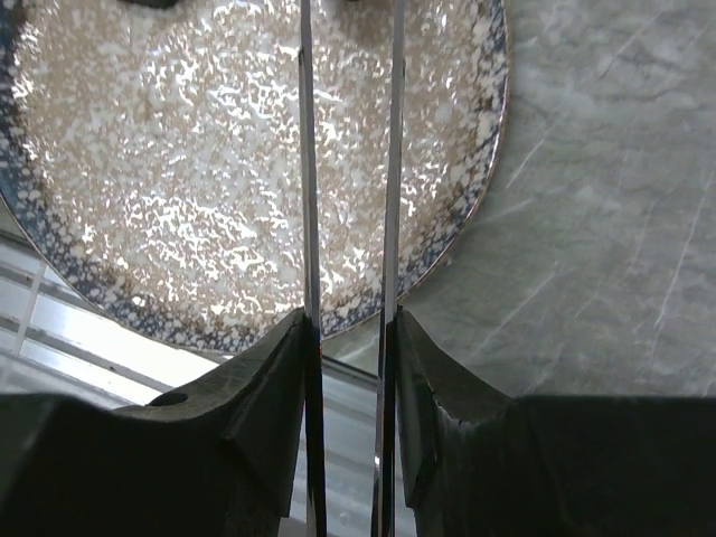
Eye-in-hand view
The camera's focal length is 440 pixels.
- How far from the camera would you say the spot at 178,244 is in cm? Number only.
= 23.7
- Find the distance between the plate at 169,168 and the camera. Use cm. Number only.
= 23.4
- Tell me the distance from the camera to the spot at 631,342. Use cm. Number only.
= 22.9
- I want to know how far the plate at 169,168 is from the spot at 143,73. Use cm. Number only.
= 5.1
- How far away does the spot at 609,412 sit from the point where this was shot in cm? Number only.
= 3.3
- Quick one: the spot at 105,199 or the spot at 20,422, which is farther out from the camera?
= spot at 105,199
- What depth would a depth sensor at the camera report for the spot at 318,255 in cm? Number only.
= 23.0
